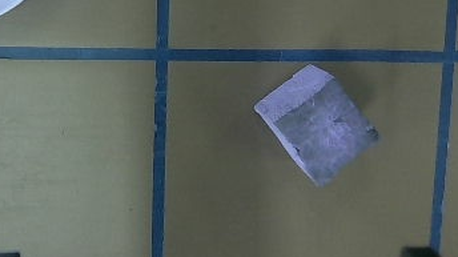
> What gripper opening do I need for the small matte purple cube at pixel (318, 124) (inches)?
About 2.3 in across.
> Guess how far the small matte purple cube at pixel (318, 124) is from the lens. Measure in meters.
0.451 m, roughly.
